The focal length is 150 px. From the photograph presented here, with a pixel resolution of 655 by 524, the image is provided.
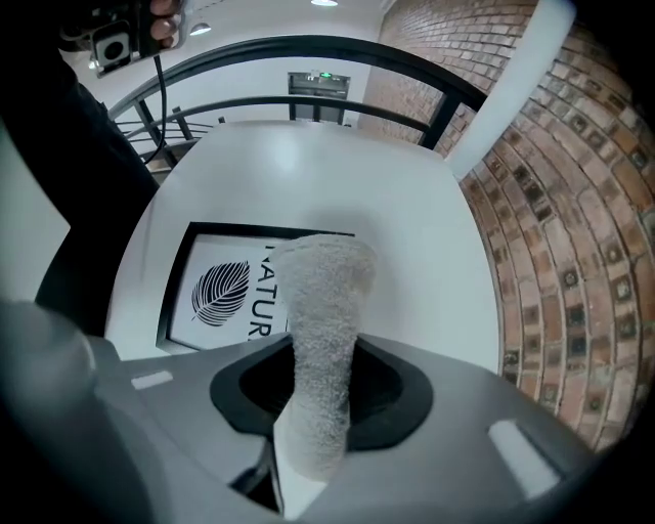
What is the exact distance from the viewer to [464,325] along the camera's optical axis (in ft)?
0.500

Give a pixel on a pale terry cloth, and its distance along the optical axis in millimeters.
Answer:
(320, 328), 84 millimeters

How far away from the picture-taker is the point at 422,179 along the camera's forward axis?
24.4cm

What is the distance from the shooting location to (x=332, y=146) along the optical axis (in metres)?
0.251

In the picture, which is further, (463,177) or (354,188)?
(463,177)

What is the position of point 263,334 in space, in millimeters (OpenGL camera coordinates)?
(-57, -70, -124)

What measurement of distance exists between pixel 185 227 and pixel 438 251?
13.28 inches

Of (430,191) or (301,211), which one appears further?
(430,191)

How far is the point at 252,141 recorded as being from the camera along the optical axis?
0.791ft

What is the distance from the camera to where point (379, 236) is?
0.179 metres

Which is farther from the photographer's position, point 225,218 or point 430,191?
point 430,191

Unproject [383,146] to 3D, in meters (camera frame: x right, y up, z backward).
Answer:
(0.118, 0.233, -0.276)

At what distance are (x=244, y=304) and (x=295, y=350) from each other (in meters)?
0.079

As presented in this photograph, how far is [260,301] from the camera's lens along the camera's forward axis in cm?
13.5

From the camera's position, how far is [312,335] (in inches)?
3.25

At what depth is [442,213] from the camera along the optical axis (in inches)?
8.48

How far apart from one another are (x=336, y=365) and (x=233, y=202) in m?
0.210

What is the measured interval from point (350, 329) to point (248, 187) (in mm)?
212
